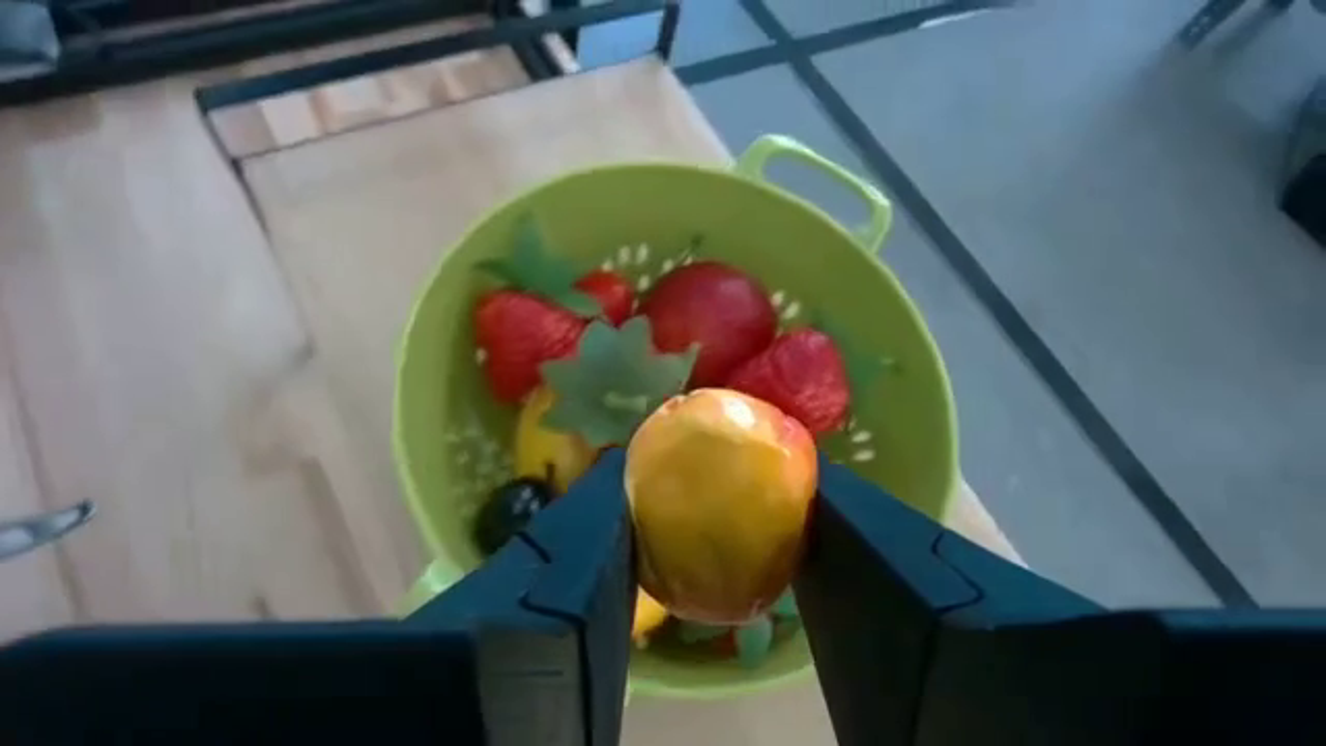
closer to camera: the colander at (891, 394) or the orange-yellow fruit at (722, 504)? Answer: orange-yellow fruit
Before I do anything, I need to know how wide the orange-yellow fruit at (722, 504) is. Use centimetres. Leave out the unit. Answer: 2.4
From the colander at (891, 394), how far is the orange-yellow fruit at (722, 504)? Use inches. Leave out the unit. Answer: 5.1
